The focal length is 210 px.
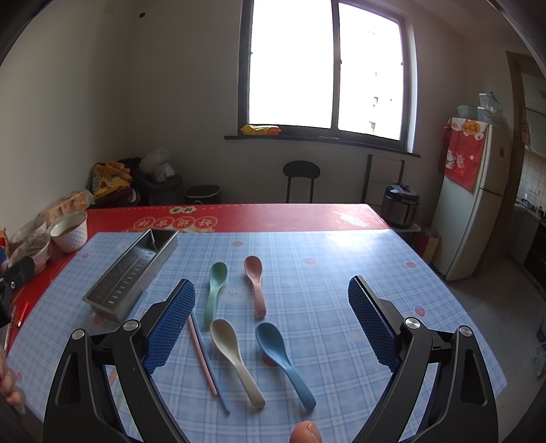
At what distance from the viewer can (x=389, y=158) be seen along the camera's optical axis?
4.585ft

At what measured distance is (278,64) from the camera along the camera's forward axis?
1.181 meters

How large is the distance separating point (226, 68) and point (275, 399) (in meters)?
1.544

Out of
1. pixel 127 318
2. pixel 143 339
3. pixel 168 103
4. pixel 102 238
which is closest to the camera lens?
pixel 143 339

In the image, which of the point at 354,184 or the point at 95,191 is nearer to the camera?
the point at 95,191

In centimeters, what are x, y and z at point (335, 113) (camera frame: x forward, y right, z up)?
(136.1, 49.3, 84.7)

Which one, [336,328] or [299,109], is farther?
[299,109]

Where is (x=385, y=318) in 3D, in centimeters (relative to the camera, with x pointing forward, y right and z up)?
(7.2, 4.8, -3.8)

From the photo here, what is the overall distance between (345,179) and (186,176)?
1.138 m

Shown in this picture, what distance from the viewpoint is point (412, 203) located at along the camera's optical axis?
1131 millimetres

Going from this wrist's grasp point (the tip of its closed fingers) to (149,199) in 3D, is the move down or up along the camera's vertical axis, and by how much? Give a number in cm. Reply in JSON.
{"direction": "up", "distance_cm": 20.6}

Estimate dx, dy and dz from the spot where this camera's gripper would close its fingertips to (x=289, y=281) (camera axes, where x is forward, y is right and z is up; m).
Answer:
(0.276, 0.039, -0.072)

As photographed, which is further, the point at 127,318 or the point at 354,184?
the point at 354,184

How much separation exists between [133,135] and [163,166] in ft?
1.469

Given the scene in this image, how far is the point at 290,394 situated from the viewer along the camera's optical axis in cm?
20.5

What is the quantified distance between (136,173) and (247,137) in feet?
2.408

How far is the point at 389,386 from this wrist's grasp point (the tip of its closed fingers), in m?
0.095

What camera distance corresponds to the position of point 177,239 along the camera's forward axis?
493mm

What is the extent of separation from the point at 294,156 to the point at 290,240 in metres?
0.979

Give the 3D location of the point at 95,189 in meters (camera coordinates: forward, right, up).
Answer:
(0.805, -0.903, 0.192)

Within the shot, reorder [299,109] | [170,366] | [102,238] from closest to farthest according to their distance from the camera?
[170,366]
[102,238]
[299,109]

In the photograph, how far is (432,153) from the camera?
1.353 meters

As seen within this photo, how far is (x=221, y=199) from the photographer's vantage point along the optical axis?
1359 millimetres

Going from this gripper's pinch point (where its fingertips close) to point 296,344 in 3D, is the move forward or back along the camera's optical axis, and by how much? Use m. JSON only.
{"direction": "forward", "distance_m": 0.148}

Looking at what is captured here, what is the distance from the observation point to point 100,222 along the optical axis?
0.603m

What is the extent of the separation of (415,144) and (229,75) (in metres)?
1.523

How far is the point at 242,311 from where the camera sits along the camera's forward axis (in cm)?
33.4
